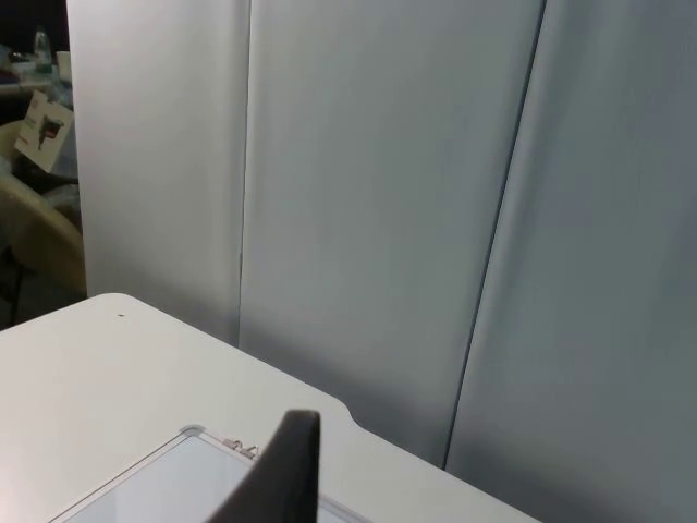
[INFO] the grey partition wall near 381,218–point 333,442 distance: 29.3 centimetres.
[INFO] the grey partition wall near 381,218 observed depth: 84.5 centimetres.
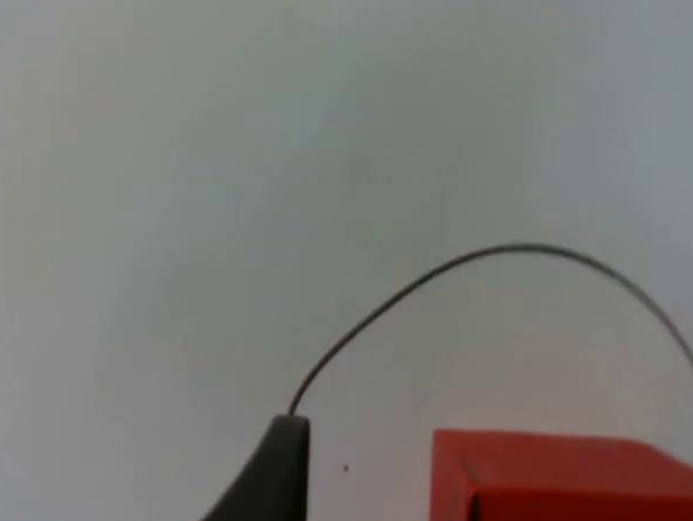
[INFO] point 185,360–point 257,463 distance: 8.1 centimetres.
[INFO] point 508,337 observed depth: 17.0 centimetres.
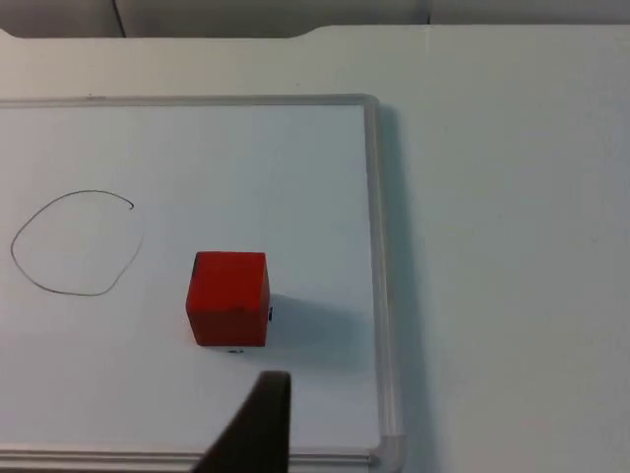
[INFO] the circle near 74,243–point 486,354 distance: 34.0 centimetres.
[INFO] point 343,248 observed depth: 49.1 centimetres.
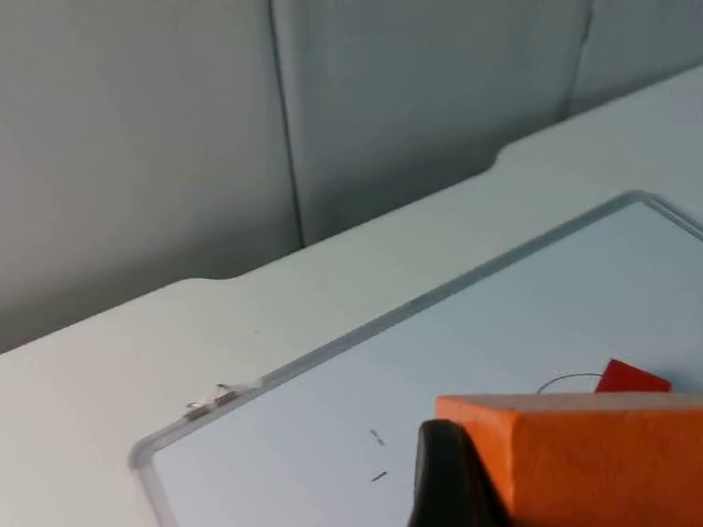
[INFO] the orange cube near 588,456–point 347,227 distance: 76.8 centimetres.
[INFO] point 536,137 observed depth: 86.6 centimetres.
